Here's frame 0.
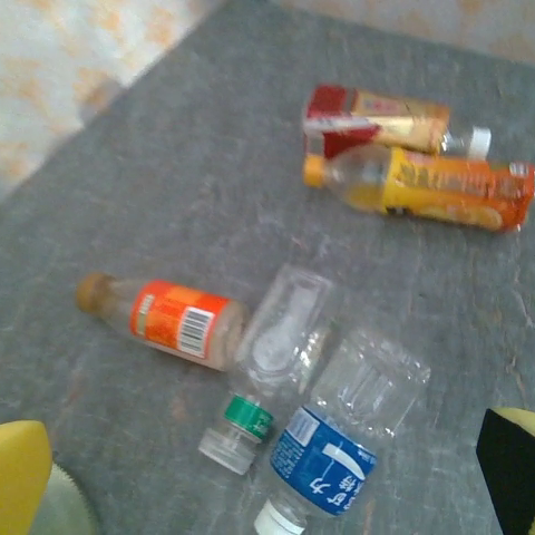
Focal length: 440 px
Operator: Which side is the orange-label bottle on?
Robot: Left
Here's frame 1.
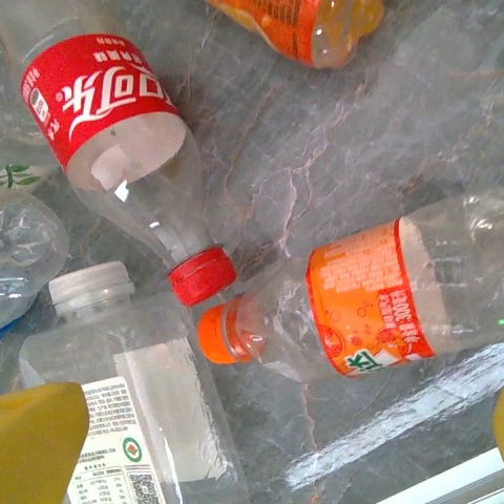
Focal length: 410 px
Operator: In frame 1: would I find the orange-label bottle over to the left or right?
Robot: Right
